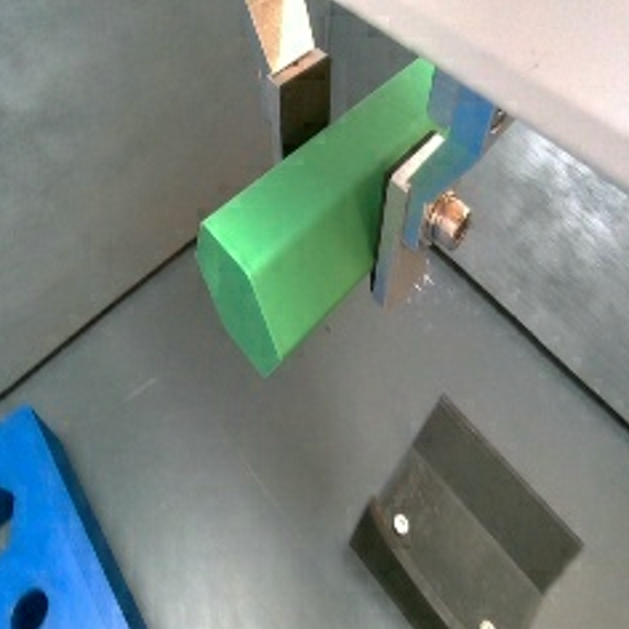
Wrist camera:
What distance is the point at x=294, y=449 from the camera at? [cm] Answer: 33.3
I need the actual distance from the point at x=585, y=502 to the point at x=355, y=454, not the on-screen one. [cm] Answer: 18.7
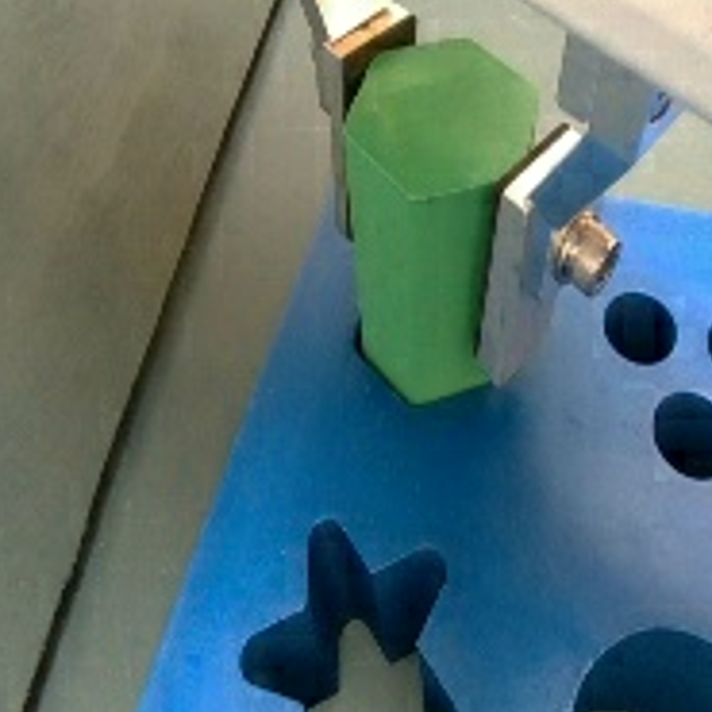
What distance is the point at x=298, y=259 from the camera at? [cm] Answer: 25.3
I need the actual distance from the point at x=613, y=105 to the point at x=479, y=463, not the on-screen one. [cm] Answer: 6.9
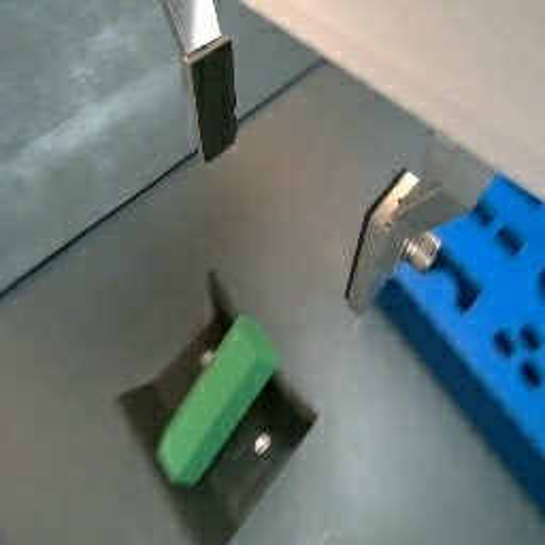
What distance is the point at x=309, y=439 from the camera at? [cm] Answer: 29.8
I need the actual distance from the point at x=309, y=439 to the point at x=467, y=314, not the on-screen one. [cm] Answer: 16.5
